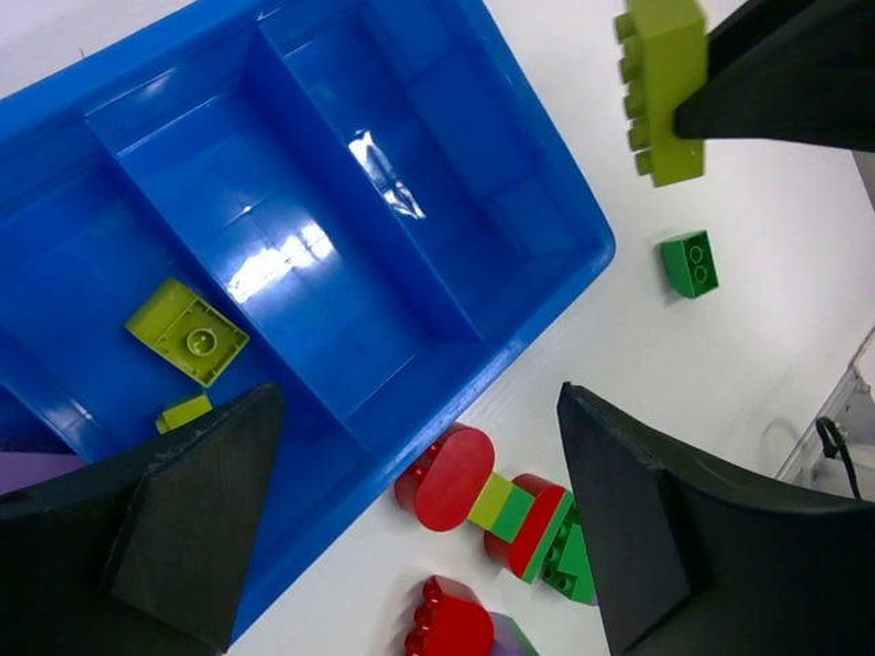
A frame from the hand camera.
Input: Before grasping, the arm should get the green lego at pixel (178, 324) into the image centre. Should the camera yaw right or left?
Output: Left
Input: With 12 o'clock as straight ahead, which is closer to the direction of the green lego at pixel (178, 324) for a viewer at the camera looking where it looks: 3 o'clock or 9 o'clock?
Output: 9 o'clock
